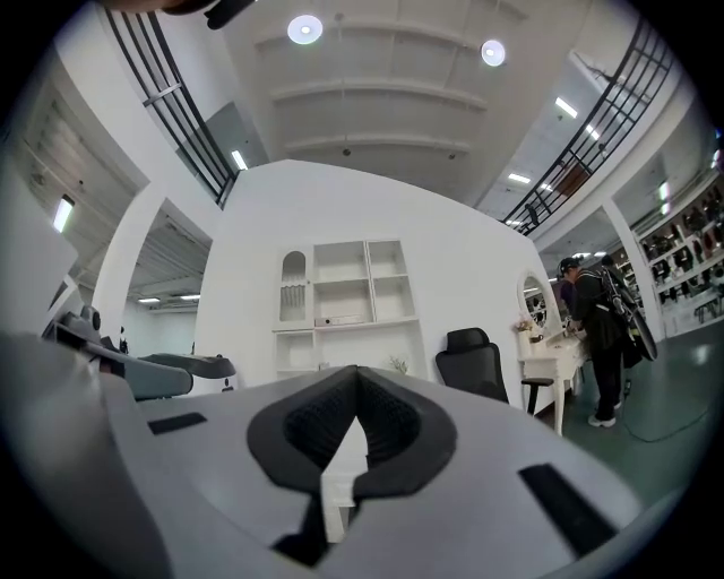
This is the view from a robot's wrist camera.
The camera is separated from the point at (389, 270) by one hundred fifty-one centimetres.
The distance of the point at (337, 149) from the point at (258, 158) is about two hundred thirty-six centimetres.
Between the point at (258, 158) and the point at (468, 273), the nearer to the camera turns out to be the point at (468, 273).
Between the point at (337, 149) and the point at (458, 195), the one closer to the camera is the point at (337, 149).
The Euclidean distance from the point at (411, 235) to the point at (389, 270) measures forty-six centimetres.
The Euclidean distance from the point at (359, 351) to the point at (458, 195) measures six hundred forty-six centimetres.
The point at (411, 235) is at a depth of one hundred sixty-five centimetres.
